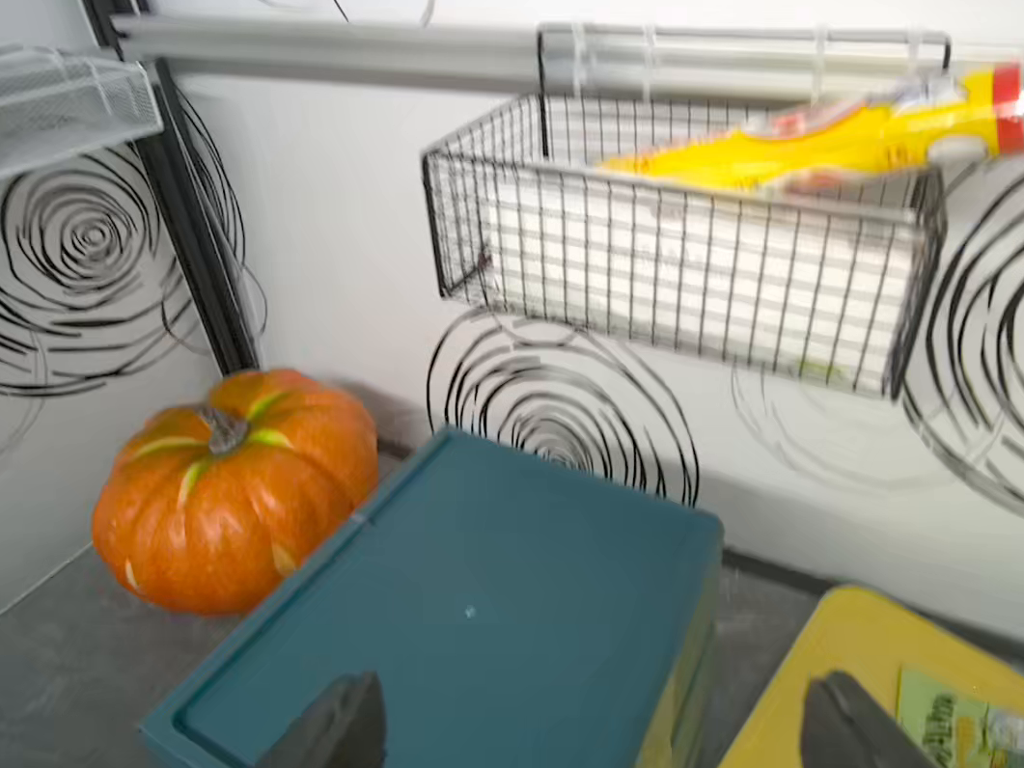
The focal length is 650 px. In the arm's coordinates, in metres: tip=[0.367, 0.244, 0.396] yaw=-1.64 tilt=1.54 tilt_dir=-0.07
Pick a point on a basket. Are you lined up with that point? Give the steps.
Basket: at (774, 284)
Spot straight below the gripper: below the picture
Offset right in the picture ≈ 0.083 m
Offset up in the picture ≈ 0.223 m
Picture right, in the arm's axes = (cos(yaw), sin(yaw)) = (cos(-1.64), sin(-1.64)) = (-0.069, -0.998)
Picture up, in the arm's axes = (-sin(yaw), cos(yaw)) = (0.998, -0.069)
Move = offset right × picture right + offset up × picture up = 0.083 × (-0.069, -0.998) + 0.223 × (0.998, -0.069) = (0.217, -0.098) m
Target = tip + move = (0.367, 0.244) + (0.217, -0.098) = (0.584, 0.146) m
Length of the move = √(0.217² + (-0.098)²) = 0.238 m
Lined up (within 0.02 m)? 0.238 ≥ 0.02, so no
